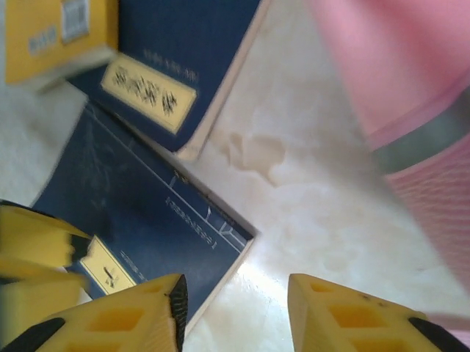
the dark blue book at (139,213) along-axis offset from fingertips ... 116 millimeters
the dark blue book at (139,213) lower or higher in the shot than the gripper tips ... higher
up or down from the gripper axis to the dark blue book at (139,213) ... down
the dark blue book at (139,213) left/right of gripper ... left
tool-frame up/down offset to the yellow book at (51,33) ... 79 millimeters up
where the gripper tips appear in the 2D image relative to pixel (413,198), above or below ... below
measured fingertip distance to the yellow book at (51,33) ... 268 millimeters
